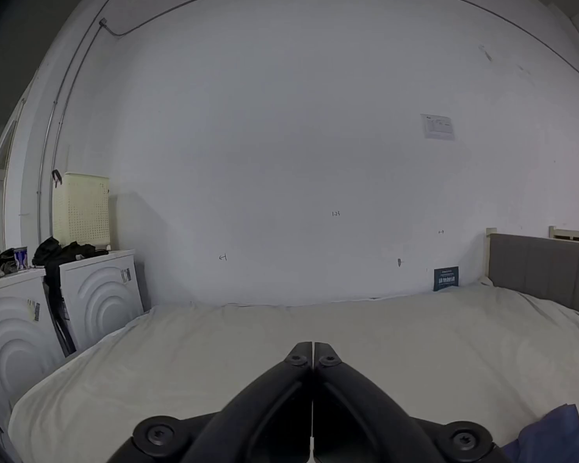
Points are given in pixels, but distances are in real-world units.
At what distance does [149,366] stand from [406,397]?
29.66 inches

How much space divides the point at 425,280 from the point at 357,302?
44.3 centimetres

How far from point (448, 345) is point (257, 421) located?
29.40 inches

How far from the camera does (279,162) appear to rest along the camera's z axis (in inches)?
46.45

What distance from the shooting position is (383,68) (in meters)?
1.07

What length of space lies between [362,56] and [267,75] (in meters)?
0.61

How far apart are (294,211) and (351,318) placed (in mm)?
612

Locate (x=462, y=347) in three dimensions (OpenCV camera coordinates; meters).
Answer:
(0.524, 0.355, 0.478)

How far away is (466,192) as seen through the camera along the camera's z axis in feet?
3.39

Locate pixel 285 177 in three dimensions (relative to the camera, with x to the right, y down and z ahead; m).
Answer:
(-0.025, -0.290, 1.179)

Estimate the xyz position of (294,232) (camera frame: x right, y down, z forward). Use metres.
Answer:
(0.025, 0.007, 1.182)

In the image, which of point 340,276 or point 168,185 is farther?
point 168,185

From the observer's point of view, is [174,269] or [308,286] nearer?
[308,286]

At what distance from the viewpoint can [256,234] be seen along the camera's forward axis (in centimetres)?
121.0

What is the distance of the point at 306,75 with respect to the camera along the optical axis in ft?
3.73

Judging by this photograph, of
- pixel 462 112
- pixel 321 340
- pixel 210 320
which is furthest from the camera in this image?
pixel 462 112

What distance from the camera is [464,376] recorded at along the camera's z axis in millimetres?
361

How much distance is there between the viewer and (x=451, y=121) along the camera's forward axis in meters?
1.03

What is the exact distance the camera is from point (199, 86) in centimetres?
122.7

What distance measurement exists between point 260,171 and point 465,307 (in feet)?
4.02

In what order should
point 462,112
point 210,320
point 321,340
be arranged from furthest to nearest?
1. point 462,112
2. point 210,320
3. point 321,340

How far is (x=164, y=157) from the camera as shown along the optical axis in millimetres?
1280

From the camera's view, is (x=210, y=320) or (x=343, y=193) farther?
(x=343, y=193)
